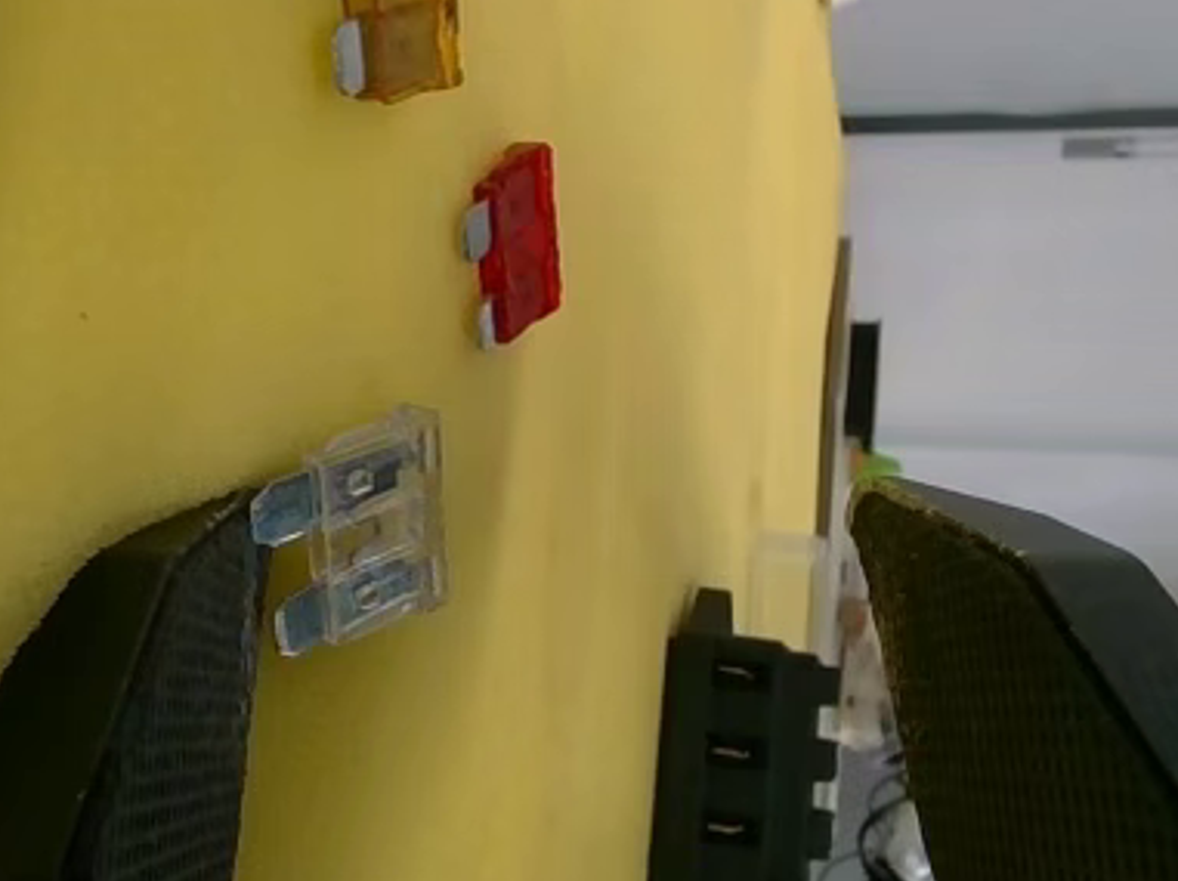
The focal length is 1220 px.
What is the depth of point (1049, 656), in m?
0.068
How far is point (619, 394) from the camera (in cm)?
19.1
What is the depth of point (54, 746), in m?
0.065
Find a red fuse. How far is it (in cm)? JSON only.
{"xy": [514, 242], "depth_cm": 13.0}
